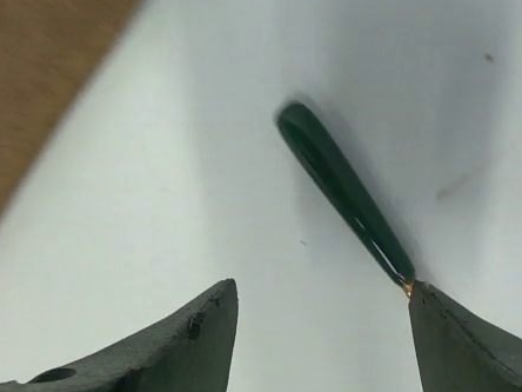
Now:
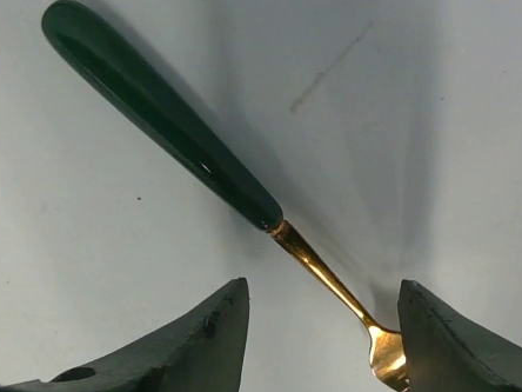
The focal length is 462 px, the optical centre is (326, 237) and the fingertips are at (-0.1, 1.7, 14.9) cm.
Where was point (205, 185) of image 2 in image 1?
[359, 239]
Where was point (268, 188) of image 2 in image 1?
[406, 250]
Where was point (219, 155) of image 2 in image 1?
[373, 219]
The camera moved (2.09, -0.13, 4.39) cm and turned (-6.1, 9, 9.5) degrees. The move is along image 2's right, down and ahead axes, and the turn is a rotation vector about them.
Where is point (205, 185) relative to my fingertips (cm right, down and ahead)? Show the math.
Match in image 1: (359, 239)
Lens distortion: small
Corrected for the turn = (359, 239) rotated by (6.1, -9, -9.5) degrees = (282, 190)
Parallax in x = 282 − 205 = 77 px
Pixels from centre = 282 − 326 = -44 px
Depth = (focal length × move right − pixels from centre × move ahead) ÷ parallax = (462 × 2.09 − (-44) × 4.39) ÷ 77 = (965.58 − (-193.16)) ÷ 77 = 1158.74 ÷ 77 = 15.0 cm
Right of the camera = (x − centre x) × depth ÷ focal length = (205 − 326) × 15.0 ÷ 462 = -3.9 cm
Down from the camera = (y − centre y) × depth ÷ focal length = (185 − 237) × 15.0 ÷ 462 = -1.7 cm
Offset = (right, down, depth) − fingertips = (-3.9, -1.7, 15.0) − (-0.1, 1.7, 14.9) = (-3.8, -3.4, 0.1) cm
Would closing now pinch that exact spot? no
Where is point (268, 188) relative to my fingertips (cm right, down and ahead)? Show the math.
Match in image 1: (406, 250)
Lens distortion: small
Corrected for the turn = (406, 250) rotated by (6.1, -9, -9.5) degrees = (330, 194)
Parallax in x = 330 − 268 = 62 px
Pixels from centre = 330 − 326 = 4 px
Depth = (focal length × move right − pixels from centre × move ahead) ÷ parallax = (462 × 2.09 − 4 × 4.39) ÷ 62 = (965.58 − 17.56) ÷ 62 = 948.02 ÷ 62 = 15.3 cm
Right of the camera = (x − centre x) × depth ÷ focal length = (268 − 326) × 15.3 ÷ 462 = -1.9 cm
Down from the camera = (y − centre y) × depth ÷ focal length = (188 − 237) × 15.3 ÷ 462 = -1.6 cm
Offset = (right, down, depth) − fingertips = (-1.9, -1.6, 15.3) − (-0.1, 1.7, 14.9) = (-1.8, -3.3, 0.4) cm
Would closing now pinch that exact spot? no
